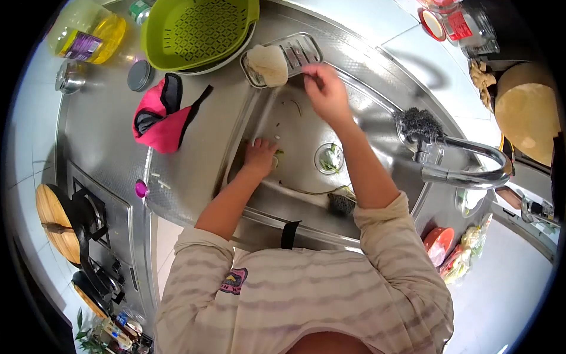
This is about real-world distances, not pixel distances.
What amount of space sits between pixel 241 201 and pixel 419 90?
1.843ft

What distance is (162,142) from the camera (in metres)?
0.332

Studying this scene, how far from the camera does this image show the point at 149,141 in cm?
31.5

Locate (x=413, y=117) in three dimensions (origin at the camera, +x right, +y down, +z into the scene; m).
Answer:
(0.337, -0.156, 0.365)

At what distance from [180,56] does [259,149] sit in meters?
0.310

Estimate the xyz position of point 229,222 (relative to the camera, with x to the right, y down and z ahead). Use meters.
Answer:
(-0.101, 0.085, 0.327)

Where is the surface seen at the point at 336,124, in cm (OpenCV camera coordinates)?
(8.7, -8.6, 28.4)

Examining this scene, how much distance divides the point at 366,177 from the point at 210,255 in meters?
0.296

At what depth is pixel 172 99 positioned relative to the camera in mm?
334

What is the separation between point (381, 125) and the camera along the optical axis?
0.552m

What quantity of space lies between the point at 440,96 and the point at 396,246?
434 mm

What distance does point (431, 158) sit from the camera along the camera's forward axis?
44.9 centimetres

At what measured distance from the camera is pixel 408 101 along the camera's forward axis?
381 mm

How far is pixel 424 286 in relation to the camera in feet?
0.489

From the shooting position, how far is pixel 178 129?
34.1 centimetres

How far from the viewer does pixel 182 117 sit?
337 millimetres

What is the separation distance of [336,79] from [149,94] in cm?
40.3

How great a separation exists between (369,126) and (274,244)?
1.612 ft
